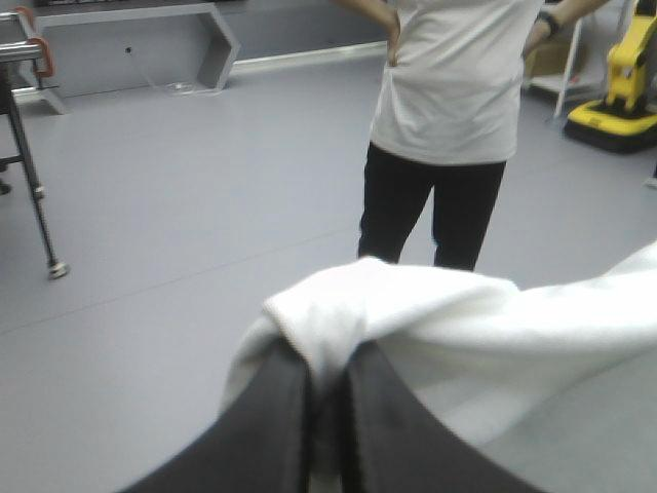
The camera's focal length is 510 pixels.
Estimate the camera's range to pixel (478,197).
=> approximately 125.8 cm
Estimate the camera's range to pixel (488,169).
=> approximately 121.2 cm
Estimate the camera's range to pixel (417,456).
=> approximately 6.6 cm
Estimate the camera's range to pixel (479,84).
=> approximately 106.6 cm
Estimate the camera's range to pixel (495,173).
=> approximately 122.9 cm
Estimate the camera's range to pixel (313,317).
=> approximately 9.7 cm
